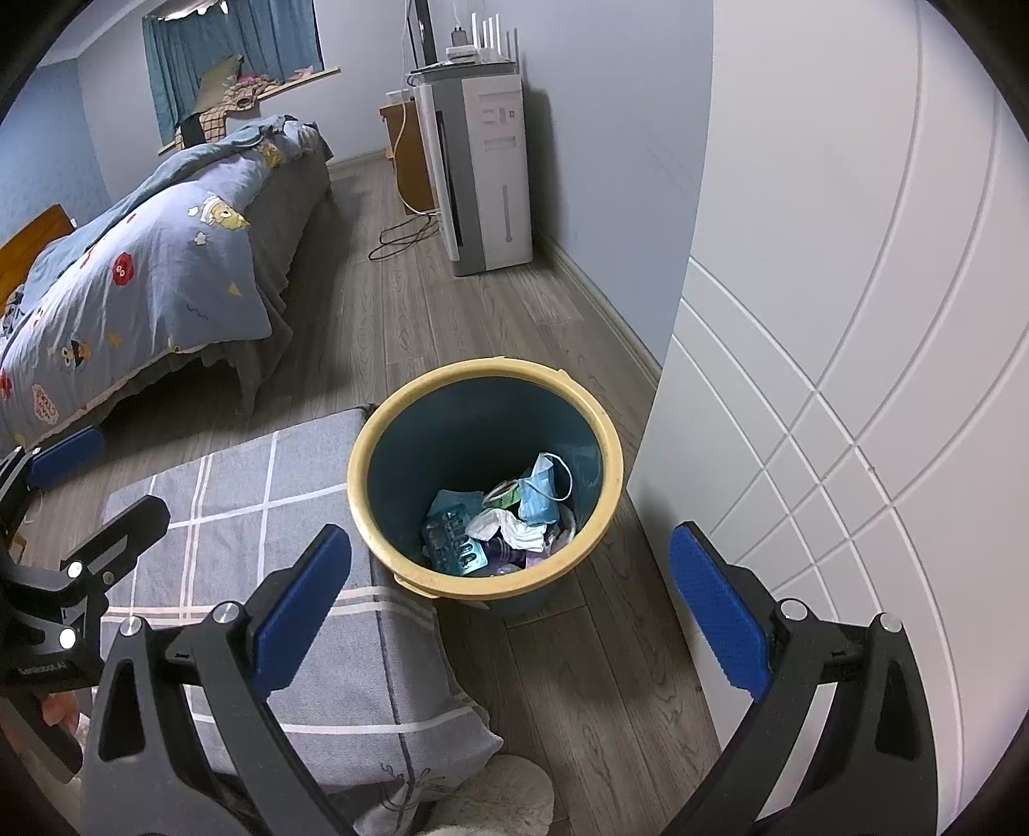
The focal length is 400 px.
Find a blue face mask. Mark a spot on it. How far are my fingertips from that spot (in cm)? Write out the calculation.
Where the fingertips would meet: pixel (513, 529), depth ≈ 12.9 cm
Blue face mask: pixel (537, 506), depth ≈ 46.9 cm
Ahead = object depth - fingertip depth = 46.9 - 12.9 = 34.0 cm
Right of the fingertips ≈ 3.3 cm
Down from the fingertips ≈ 6.7 cm
Distance = √(ahead² + right² + down²) = √(34.0² + 3.3² + 6.7²) = 34.8 cm
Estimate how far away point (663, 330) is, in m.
0.636
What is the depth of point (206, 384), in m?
0.888
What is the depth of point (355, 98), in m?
2.065
